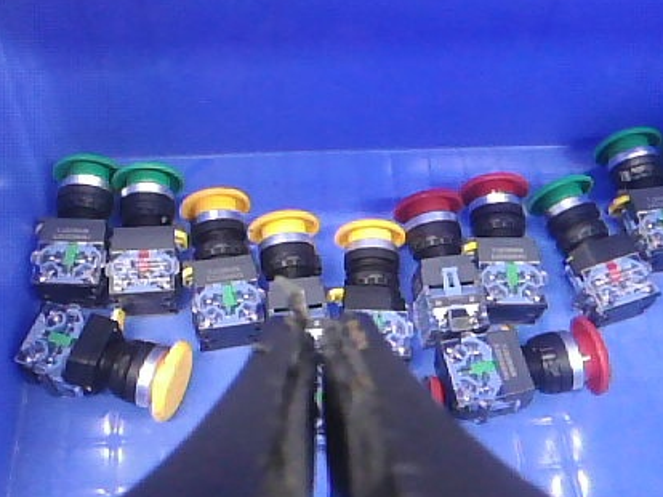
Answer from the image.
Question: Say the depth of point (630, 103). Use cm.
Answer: Depth: 45.3 centimeters.

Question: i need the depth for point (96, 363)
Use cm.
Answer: About 36.6 centimeters from the camera.

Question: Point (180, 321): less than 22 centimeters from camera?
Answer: no

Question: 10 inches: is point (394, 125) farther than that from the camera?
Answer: yes

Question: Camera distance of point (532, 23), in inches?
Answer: 15.5 inches, roughly.

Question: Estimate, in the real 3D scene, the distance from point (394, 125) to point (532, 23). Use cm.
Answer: approx 9.6 centimeters

